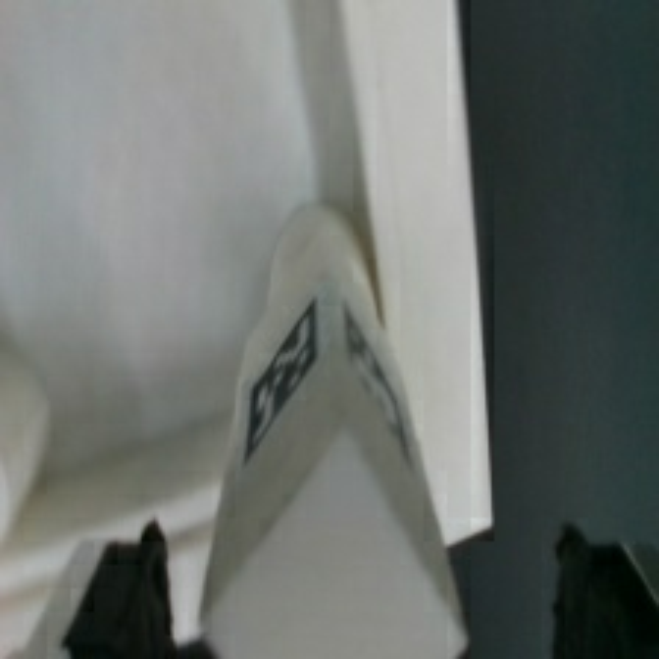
**Seen from the camera, which is farther off, the point at (557, 195) or the point at (236, 622)?**
point at (557, 195)

**is the point at (177, 219) closer than 0.07 metres to the camera**
No.

**What is the distance between the camera and the point at (395, 336)? Use m. A rough figure will do.**
0.13

